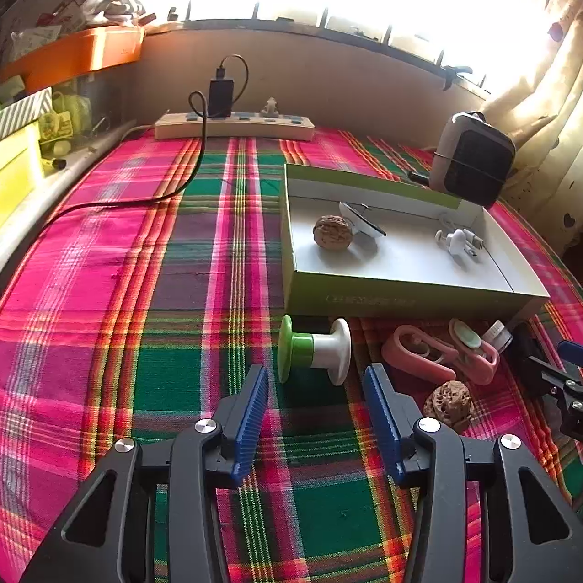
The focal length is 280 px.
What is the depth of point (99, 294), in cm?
14.6
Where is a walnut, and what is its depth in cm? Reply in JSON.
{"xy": [332, 231], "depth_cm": 19.8}
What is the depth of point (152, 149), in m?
0.305
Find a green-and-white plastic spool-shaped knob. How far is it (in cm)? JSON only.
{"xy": [311, 350], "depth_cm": 12.9}
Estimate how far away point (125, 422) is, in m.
0.106
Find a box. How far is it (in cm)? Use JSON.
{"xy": [451, 291], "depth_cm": 16.6}
